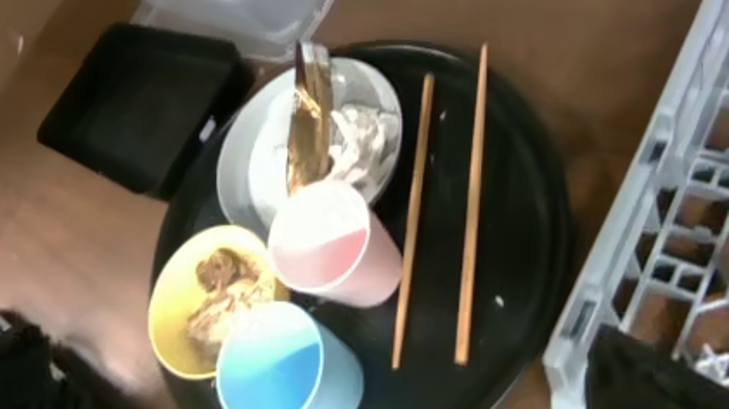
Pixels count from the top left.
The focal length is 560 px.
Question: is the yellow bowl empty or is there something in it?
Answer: It has some crumpled brownish stuff in it.

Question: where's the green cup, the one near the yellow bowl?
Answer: that cup is blue, not green; it's at the bottom, right of the yellow bowl

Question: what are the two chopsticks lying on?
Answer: the round black tray

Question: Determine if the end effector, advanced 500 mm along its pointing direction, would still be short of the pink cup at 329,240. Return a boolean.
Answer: False

